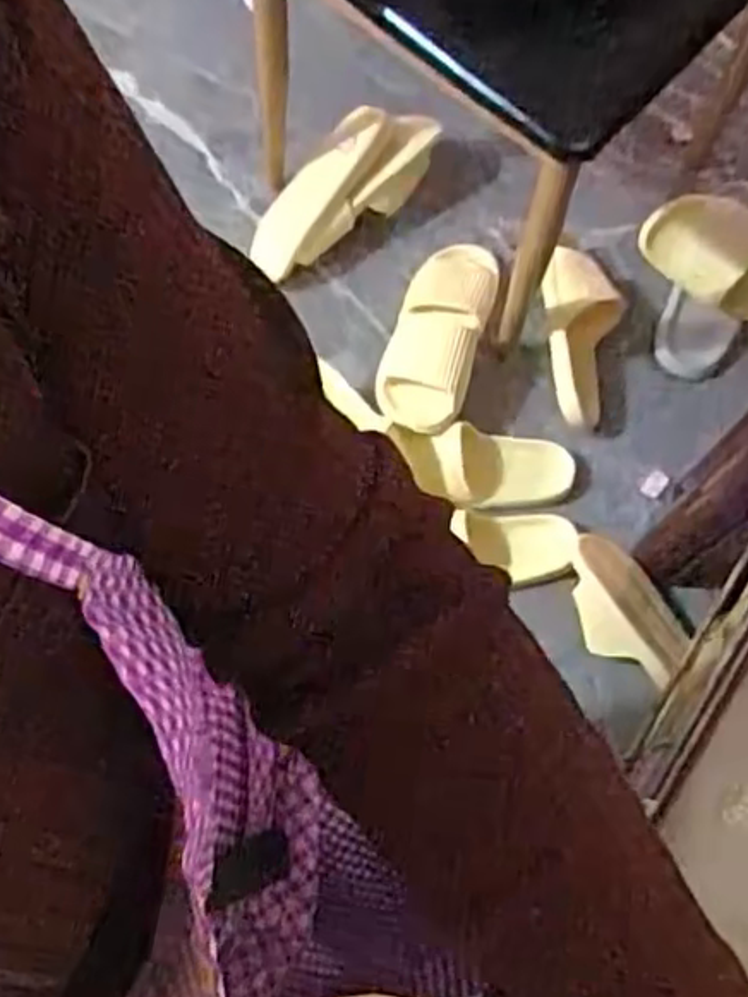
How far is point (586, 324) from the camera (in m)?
1.181
